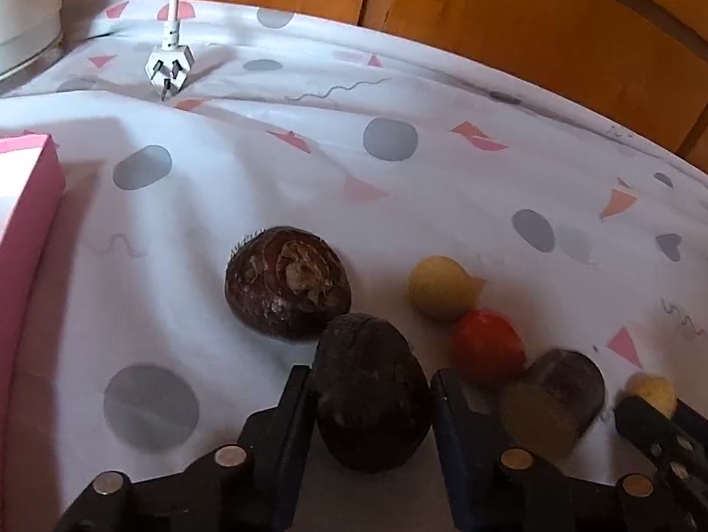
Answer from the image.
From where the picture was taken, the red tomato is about 143 mm away.
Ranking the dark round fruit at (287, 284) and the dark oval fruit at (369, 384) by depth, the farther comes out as the dark round fruit.
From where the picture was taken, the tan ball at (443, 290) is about 159 mm away.
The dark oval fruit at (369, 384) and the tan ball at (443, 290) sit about 69 mm from each other.
